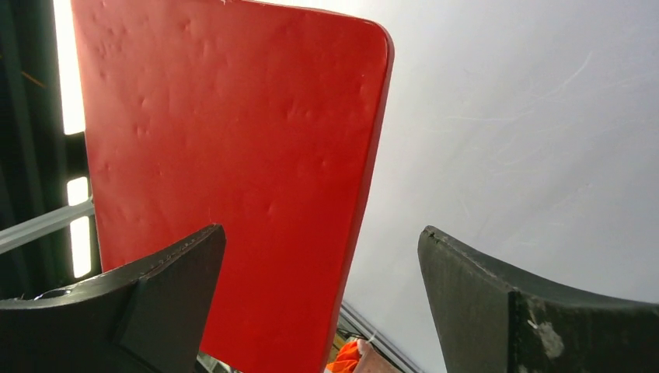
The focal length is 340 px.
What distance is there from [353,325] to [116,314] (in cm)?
93.1

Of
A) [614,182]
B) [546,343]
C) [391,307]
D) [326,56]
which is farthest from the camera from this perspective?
[391,307]

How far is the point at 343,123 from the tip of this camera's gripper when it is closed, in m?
0.066

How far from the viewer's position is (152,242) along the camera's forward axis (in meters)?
0.253

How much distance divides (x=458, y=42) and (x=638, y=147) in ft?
0.921

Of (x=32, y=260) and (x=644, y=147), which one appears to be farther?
(x=32, y=260)

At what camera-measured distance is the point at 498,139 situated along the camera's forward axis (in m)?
0.536

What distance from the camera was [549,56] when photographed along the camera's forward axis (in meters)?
0.457

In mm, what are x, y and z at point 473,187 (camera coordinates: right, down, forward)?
(261, -5, 590)

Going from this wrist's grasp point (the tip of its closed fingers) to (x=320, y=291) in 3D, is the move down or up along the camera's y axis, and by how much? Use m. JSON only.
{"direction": "down", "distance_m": 0.048}

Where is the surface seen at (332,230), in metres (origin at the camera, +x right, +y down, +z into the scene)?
(0.004, 0.024, 0.206)

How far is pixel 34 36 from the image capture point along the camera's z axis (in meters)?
1.430

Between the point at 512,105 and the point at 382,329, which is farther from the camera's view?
the point at 382,329

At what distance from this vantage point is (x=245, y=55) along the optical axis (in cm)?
19.0

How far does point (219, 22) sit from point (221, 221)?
0.123m

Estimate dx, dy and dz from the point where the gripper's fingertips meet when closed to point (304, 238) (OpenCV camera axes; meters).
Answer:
(-0.010, 0.012, 0.063)

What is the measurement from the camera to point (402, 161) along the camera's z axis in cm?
64.6

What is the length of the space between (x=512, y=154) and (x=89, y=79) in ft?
1.814

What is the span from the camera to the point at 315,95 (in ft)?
0.604

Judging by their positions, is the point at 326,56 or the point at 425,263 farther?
the point at 326,56

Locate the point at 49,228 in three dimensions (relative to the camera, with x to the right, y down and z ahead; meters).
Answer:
(-0.601, 0.083, 0.723)

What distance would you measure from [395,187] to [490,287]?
60.2 cm

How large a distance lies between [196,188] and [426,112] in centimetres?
46.1

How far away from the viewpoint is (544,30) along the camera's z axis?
1.471ft

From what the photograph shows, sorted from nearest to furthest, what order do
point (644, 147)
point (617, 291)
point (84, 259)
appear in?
point (644, 147), point (617, 291), point (84, 259)

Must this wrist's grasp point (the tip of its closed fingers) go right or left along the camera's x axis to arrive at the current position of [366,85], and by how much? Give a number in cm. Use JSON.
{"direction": "right", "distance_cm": 2.4}

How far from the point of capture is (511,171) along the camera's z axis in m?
0.545
